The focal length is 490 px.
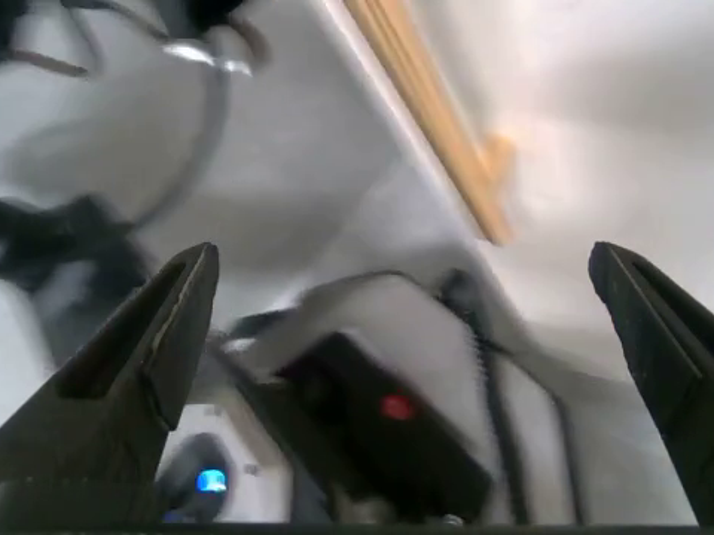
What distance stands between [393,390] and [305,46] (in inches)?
19.99

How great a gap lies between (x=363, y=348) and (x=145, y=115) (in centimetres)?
42.9

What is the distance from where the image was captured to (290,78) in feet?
2.41

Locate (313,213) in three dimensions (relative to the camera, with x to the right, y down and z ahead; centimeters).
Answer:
(-8.3, -10.2, 92.0)

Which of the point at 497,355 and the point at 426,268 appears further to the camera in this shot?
the point at 426,268

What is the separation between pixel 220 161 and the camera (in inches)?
29.60

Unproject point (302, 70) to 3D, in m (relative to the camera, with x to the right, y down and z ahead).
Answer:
(-0.082, -0.299, 0.736)

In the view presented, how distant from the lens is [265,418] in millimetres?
443

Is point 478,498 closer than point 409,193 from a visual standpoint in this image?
Yes

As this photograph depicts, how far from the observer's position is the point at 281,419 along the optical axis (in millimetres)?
463

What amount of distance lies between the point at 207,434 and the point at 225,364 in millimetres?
69

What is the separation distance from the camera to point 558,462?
1.922ft

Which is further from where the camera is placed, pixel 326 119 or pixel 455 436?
pixel 326 119

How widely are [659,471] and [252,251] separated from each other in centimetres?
70.2

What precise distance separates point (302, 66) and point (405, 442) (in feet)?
1.82

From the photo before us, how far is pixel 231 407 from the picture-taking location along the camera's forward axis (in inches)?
17.29

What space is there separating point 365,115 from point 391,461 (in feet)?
1.86

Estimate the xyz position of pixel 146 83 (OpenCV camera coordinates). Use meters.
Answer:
(-0.272, -0.238, 0.633)

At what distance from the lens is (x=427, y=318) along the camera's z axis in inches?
25.95

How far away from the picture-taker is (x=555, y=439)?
0.60 metres

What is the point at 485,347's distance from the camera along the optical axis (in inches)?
24.55
